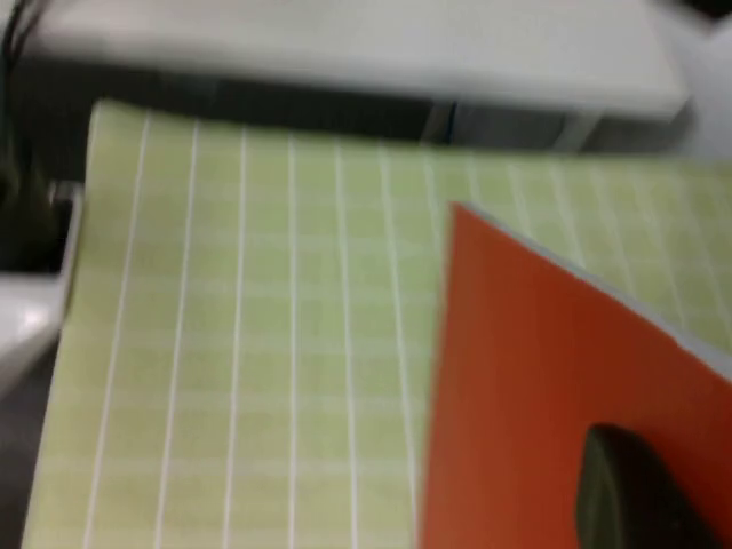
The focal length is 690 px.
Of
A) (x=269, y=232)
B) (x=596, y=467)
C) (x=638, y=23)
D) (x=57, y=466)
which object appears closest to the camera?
(x=596, y=467)

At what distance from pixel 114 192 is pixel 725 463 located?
21.97 inches

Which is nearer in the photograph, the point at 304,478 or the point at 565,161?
the point at 304,478

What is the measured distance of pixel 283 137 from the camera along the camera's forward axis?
2.076 ft

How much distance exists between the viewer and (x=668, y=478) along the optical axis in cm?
9.4

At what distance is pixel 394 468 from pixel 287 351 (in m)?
0.119

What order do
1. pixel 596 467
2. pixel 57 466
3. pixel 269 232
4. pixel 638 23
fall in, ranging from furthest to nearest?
pixel 638 23, pixel 269 232, pixel 57 466, pixel 596 467

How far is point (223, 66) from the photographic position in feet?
2.239

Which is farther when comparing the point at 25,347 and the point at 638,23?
the point at 638,23

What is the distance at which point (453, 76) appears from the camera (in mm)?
701

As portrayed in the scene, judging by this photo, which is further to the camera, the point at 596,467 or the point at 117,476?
the point at 117,476

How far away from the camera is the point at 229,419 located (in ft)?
1.644

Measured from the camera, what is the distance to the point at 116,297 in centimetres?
53.4

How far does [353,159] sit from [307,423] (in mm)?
252

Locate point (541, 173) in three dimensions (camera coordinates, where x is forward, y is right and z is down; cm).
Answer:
(65.4, 17.4, -10.4)

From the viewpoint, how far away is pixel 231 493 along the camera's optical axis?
476 mm

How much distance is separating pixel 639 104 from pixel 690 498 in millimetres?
728

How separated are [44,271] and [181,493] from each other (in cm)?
20.2

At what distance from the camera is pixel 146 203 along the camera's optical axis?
578 mm

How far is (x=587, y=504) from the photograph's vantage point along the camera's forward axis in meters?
0.111

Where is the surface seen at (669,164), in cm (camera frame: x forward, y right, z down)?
(68.9, 30.9, -11.8)

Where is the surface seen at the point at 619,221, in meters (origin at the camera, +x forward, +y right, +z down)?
(0.637, 0.240, -0.057)

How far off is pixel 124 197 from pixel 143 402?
0.591 feet
